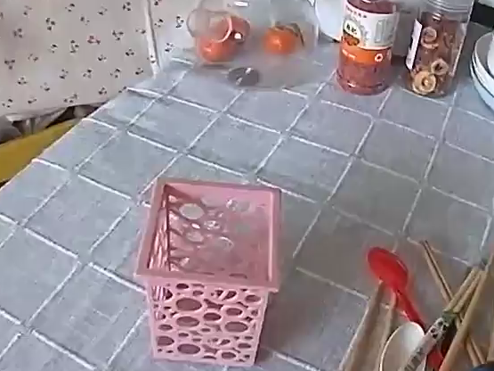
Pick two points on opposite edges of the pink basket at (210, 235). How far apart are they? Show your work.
True span ≈ 11.6 cm
Edges: (200, 362), (214, 183)
Span in the image = √((214 − 200)² + (362 − 183)²) = 180 px
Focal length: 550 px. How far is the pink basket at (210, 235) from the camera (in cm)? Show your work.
Depth = focal length × true span ÷ span in the image = 550 × 11.6 ÷ 180 = 35.4 cm
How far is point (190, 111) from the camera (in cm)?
54.5
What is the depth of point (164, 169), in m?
0.485
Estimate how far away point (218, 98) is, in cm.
56.1
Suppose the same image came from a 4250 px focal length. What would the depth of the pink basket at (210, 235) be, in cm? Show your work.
Depth = focal length × true span ÷ span in the image = 4250 × 11.6 ÷ 180 = 273.9 cm
